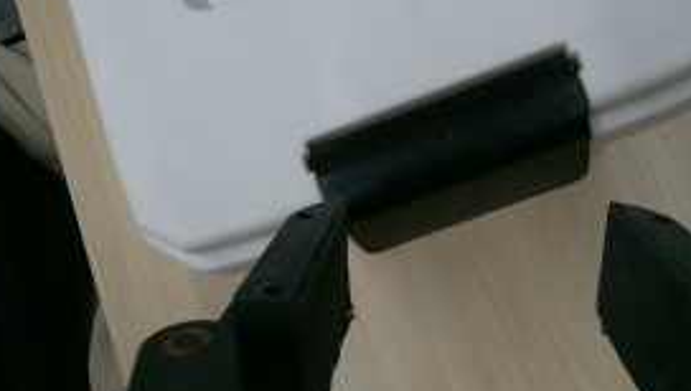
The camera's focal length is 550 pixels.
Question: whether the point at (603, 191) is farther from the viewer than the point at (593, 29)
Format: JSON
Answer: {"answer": true}

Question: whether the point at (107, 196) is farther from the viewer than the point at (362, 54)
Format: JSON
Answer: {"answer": true}

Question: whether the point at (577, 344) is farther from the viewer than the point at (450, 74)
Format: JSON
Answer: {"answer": true}

